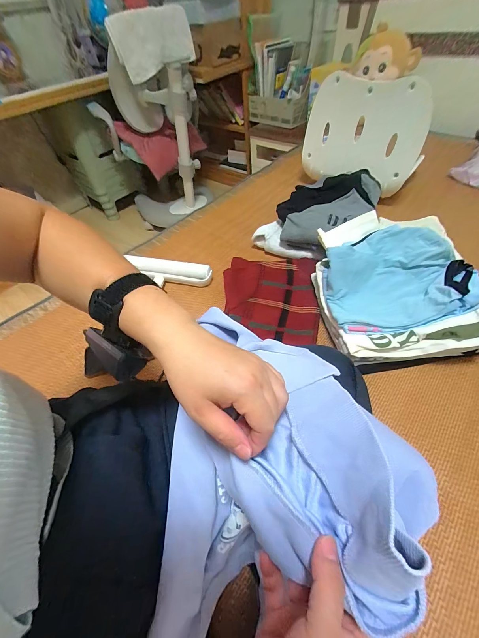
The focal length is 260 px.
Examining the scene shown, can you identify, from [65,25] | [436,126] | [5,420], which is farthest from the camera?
[65,25]

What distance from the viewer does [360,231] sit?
2.126 feet

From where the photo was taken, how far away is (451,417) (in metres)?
0.46

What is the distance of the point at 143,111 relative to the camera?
1.23 meters

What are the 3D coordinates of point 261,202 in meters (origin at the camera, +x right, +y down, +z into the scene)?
(0.079, -0.419, 0.940)

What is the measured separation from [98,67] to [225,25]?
0.84m

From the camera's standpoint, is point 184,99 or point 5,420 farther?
point 184,99

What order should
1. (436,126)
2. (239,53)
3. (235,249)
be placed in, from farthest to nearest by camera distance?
(239,53) → (436,126) → (235,249)

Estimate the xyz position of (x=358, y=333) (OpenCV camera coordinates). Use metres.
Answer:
(0.226, 0.027, 0.498)

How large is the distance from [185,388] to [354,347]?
14.91 inches

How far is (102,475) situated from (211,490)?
0.11m

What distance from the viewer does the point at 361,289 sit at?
554 millimetres

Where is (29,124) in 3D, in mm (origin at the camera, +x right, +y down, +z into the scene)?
(-1250, -1161, 1555)

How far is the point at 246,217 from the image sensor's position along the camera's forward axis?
35.27 inches

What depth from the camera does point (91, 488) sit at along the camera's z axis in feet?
0.81

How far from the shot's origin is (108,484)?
0.25 meters

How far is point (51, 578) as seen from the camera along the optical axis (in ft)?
0.68

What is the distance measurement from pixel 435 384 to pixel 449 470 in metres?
0.15

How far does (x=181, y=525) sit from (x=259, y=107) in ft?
6.32

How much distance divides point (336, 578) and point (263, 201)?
969 mm

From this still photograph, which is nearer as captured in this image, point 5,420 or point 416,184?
point 5,420

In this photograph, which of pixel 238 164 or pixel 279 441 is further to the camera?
pixel 238 164

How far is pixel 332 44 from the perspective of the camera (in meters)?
1.37
